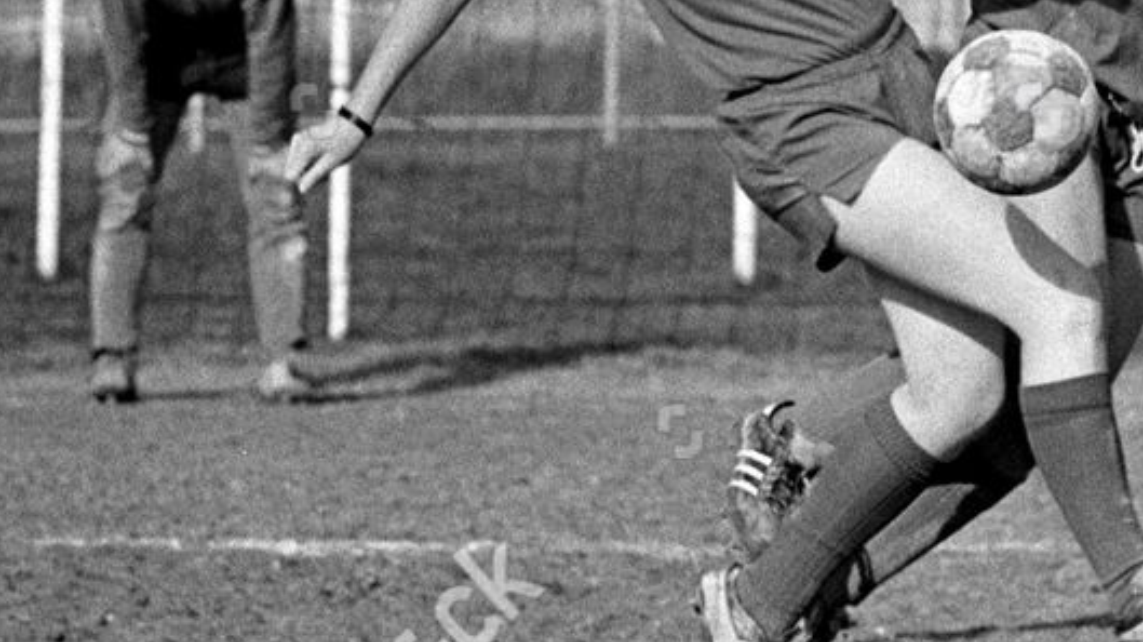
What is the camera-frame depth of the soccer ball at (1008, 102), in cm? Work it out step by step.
Edges: (934, 109), (1102, 109)
Physical span across the line of sight ≈ 26.5 cm
Span in pixels = 1102 - 934 = 168 px
Focal length ≈ 3900 px
Distance = focal length · physical span / span in pixels = 3900 · 26.5 / 168 = 615.2 cm
